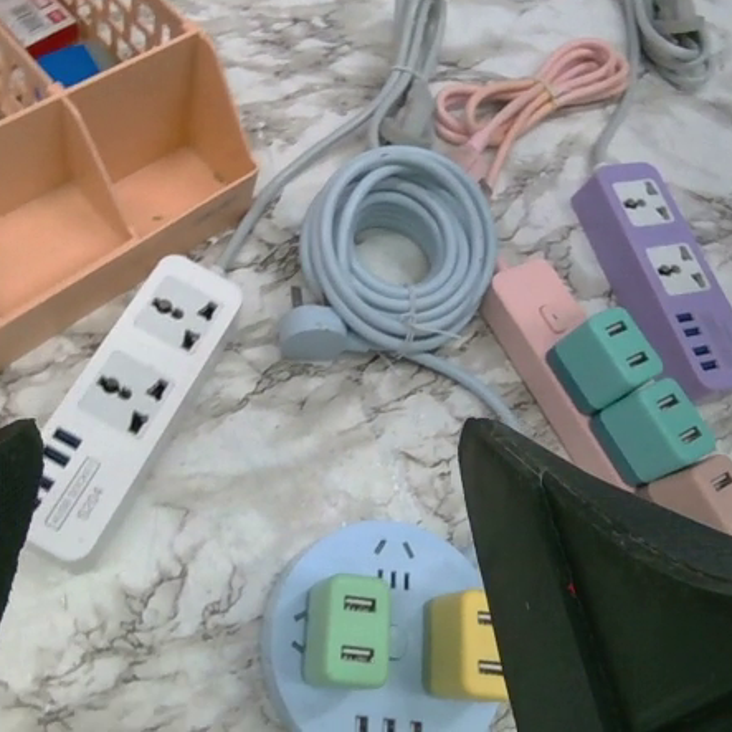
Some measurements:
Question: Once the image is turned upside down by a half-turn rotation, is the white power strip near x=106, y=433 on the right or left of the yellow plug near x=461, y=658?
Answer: Right.

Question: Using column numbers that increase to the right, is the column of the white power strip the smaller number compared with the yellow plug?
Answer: Yes.

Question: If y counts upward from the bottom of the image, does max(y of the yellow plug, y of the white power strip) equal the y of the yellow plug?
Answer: No.

